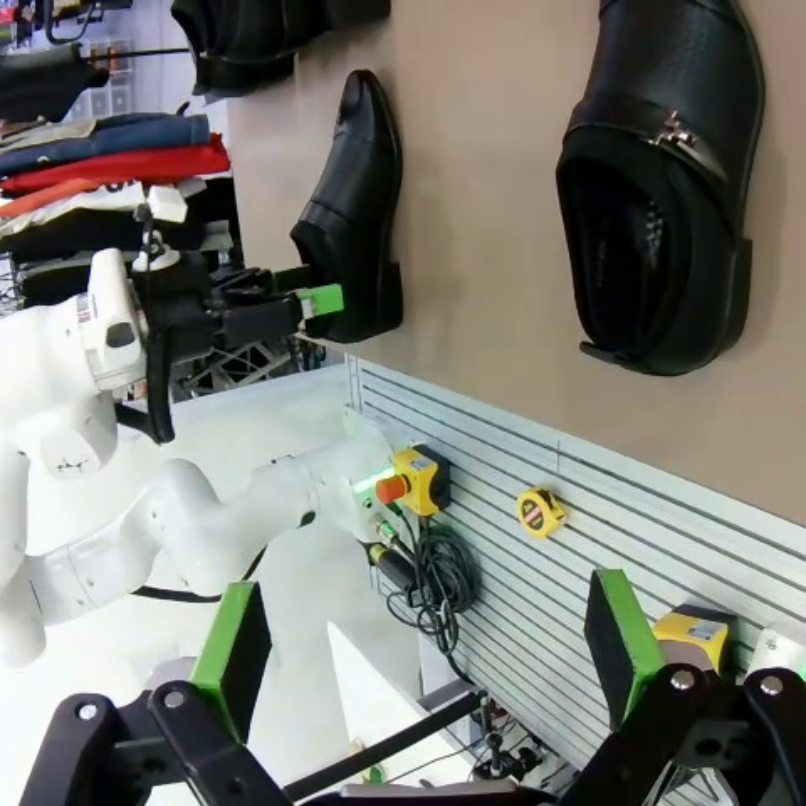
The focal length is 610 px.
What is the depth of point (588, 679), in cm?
73.5
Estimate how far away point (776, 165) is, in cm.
27.0
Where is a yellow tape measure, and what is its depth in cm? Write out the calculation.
Position in the image: (541, 512)
Opposite edges: (521, 494), (557, 530)
Size in pixels = sqrt((557 - 521)^2 + (530 - 494)^2) = 51 px
True size: about 6.3 cm
Depth = focal length * true size / size in pixels = 610 * 6.3 / 51 = 75.4 cm
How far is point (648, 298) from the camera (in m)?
0.276
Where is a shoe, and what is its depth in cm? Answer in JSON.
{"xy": [669, 118], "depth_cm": 24.8}
